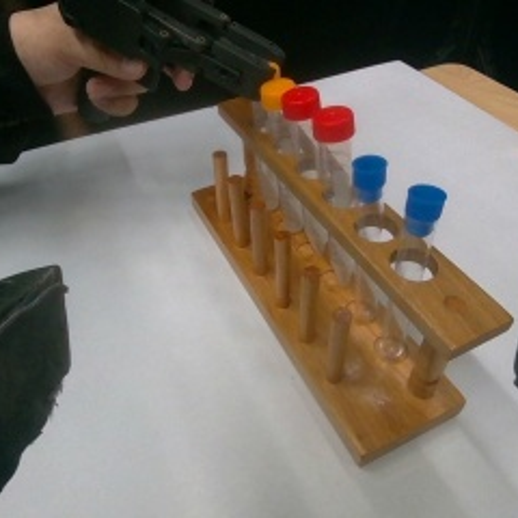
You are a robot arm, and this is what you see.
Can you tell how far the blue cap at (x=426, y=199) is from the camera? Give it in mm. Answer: It's 201mm away.
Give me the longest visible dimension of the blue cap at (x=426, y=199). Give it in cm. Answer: I'd say 2.3cm.
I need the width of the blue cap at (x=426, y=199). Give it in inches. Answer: 0.6in or so.
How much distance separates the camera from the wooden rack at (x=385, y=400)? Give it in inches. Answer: It's about 9.9in away.
